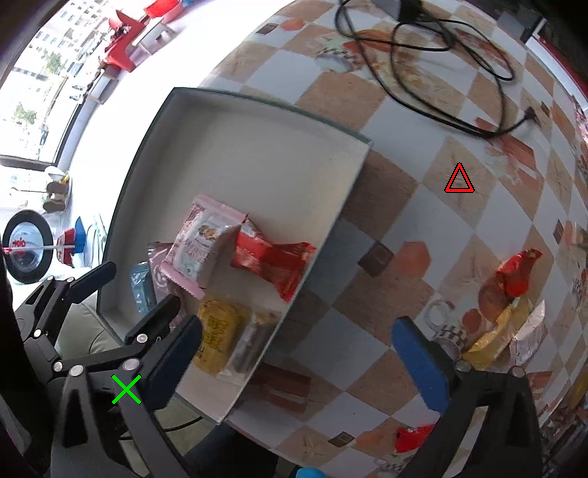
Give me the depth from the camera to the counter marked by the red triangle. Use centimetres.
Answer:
Around 15.0 centimeters.
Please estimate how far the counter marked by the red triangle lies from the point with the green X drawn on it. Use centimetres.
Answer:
~24.6 centimeters
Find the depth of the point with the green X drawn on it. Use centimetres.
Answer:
The point with the green X drawn on it sits about 4.6 centimeters away.
